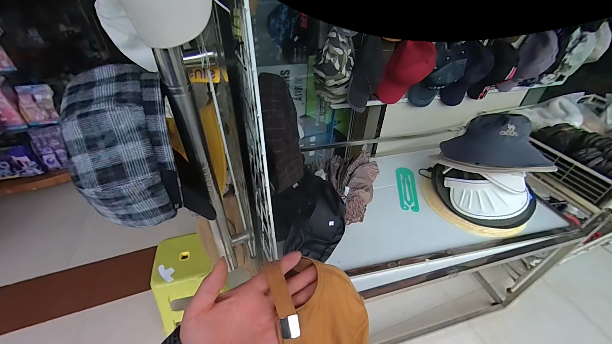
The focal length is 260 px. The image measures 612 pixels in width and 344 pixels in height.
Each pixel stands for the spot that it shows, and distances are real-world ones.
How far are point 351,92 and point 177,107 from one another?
26.30 inches

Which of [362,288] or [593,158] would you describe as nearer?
[362,288]

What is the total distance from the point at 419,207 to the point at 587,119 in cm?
105.7

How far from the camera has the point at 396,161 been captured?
4.112ft

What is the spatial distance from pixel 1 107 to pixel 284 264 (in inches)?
95.66

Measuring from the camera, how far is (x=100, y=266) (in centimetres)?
153.6

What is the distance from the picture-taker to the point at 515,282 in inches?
54.22

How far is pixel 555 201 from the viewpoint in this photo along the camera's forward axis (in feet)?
5.825

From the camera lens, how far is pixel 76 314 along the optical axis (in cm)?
126.7

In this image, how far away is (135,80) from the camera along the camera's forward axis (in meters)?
0.335

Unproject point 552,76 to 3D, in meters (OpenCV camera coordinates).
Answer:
(1.265, -0.492, 1.346)

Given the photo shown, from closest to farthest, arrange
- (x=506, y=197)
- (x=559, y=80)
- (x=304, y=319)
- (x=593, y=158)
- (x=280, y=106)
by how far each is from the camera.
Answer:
(x=304, y=319)
(x=280, y=106)
(x=506, y=197)
(x=593, y=158)
(x=559, y=80)

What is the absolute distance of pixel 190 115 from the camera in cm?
38.0

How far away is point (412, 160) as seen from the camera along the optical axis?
48.77 inches

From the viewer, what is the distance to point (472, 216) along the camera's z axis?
0.949 m

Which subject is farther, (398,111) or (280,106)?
(398,111)

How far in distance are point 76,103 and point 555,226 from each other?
1.441 metres

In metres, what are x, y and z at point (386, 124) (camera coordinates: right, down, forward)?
(0.374, -0.220, 1.226)

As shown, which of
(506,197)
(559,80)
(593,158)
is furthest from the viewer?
(559,80)

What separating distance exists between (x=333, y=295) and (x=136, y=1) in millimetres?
383

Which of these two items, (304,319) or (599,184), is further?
(599,184)

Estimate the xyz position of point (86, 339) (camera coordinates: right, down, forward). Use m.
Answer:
(-1.030, 0.789, 1.234)

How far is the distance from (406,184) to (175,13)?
1.065 m
